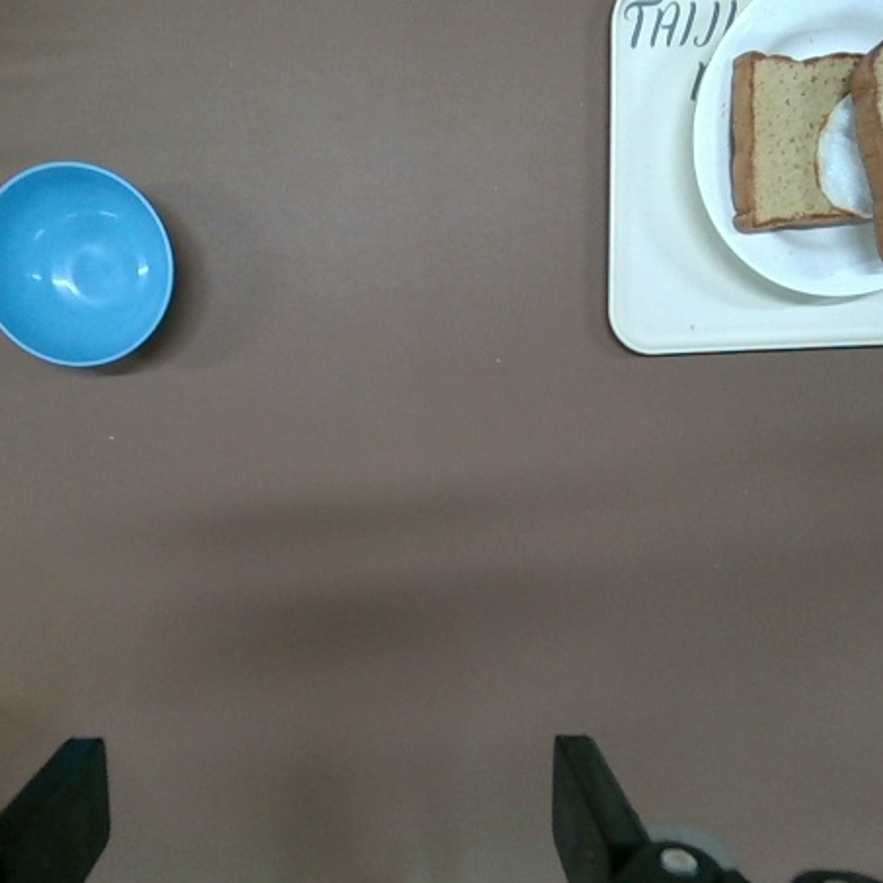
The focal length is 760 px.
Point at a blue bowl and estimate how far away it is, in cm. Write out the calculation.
Location: (73, 262)
Opposite edges: (73, 162), (73, 365)
Apparent size = 365 − 162 = 203 px
True size ≈ 13.6 cm
Depth = focal length × true size / apparent size = 760 × 13.6 / 203 = 50.9 cm
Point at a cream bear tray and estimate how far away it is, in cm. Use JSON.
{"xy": [683, 297], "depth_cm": 56.6}
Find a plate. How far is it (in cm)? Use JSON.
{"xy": [800, 24], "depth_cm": 52.7}
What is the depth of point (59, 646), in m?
0.610
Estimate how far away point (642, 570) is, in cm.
60.3
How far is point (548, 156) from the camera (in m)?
0.548
